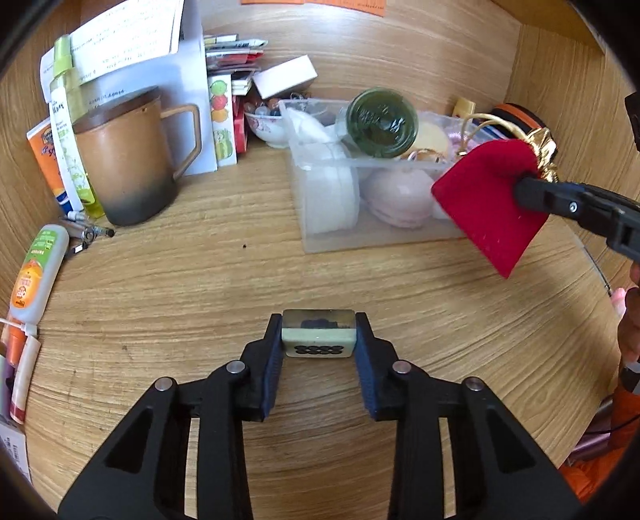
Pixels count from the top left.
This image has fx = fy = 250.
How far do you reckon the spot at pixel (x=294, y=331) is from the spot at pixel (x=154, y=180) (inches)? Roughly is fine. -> about 7 in
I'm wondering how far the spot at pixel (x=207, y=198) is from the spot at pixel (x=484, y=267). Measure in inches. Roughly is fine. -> about 10 in
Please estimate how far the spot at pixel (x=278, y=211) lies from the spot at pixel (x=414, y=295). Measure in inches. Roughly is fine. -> about 5 in
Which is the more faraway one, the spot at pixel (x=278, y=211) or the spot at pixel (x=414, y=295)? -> the spot at pixel (x=278, y=211)
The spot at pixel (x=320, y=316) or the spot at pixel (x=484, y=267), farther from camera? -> the spot at pixel (x=484, y=267)
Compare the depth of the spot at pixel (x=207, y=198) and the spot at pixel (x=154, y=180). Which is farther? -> the spot at pixel (x=207, y=198)
